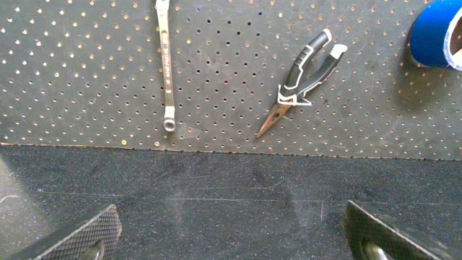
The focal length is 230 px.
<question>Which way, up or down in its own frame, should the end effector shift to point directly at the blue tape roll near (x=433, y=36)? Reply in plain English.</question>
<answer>You'd move up.</answer>
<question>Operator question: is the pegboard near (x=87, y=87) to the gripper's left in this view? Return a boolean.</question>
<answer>True</answer>
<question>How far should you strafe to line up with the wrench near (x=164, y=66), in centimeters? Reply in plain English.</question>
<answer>9.1 centimetres left, approximately.</answer>
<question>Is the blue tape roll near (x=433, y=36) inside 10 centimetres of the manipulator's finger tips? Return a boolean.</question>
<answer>False</answer>
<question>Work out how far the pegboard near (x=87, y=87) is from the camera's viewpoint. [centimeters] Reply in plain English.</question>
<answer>I'd say 33.3 centimetres.</answer>
